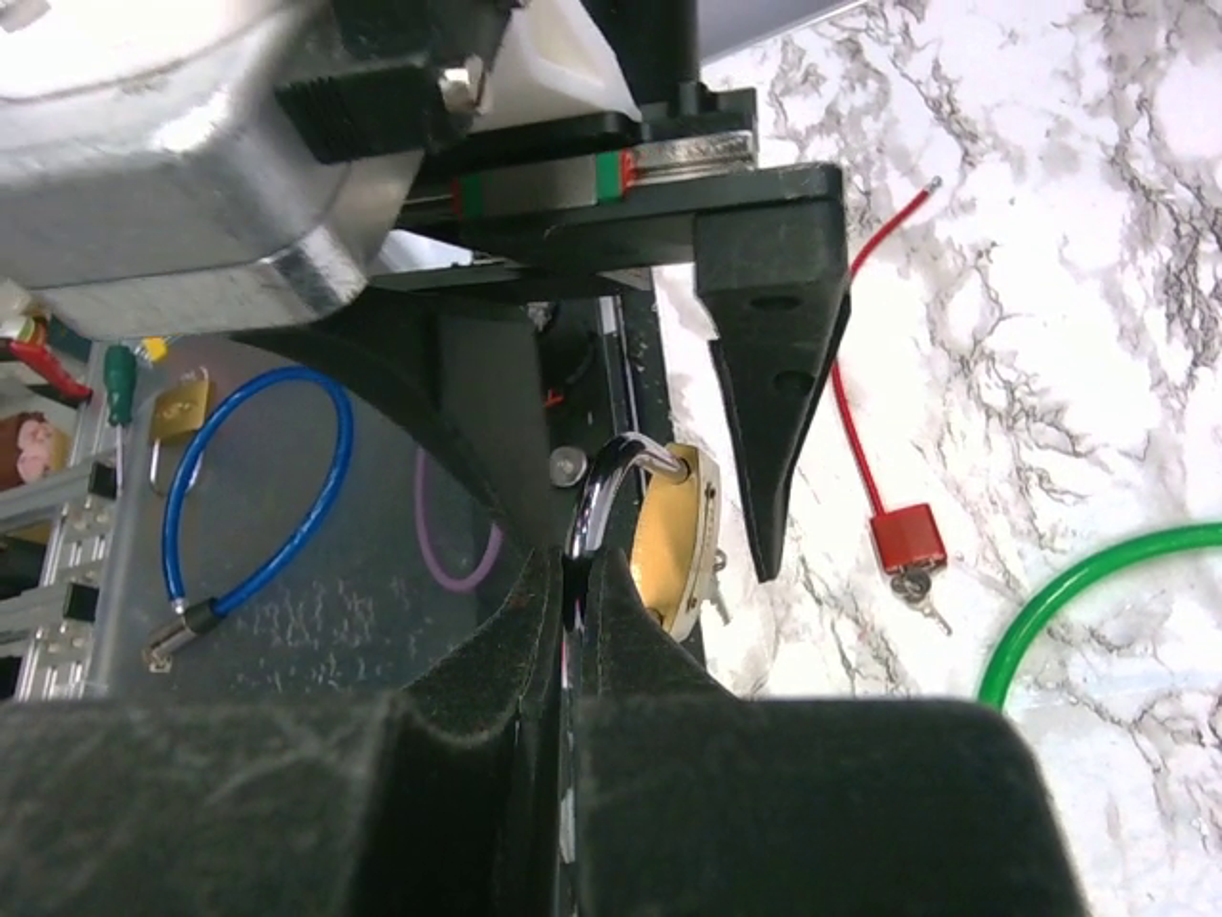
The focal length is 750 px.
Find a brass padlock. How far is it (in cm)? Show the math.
Pixel: (680, 514)
Endpoints: (634, 538), (714, 546)
Size in the image = √((714 - 634)² + (546 - 538)²) = 80 px
Real size ≈ 2.1 cm
Depth = focal length × real size / size in the image = 750 × 2.1 / 80 = 19.7 cm
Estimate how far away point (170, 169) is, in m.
0.064
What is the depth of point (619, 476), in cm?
14.2
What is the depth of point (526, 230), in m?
0.125
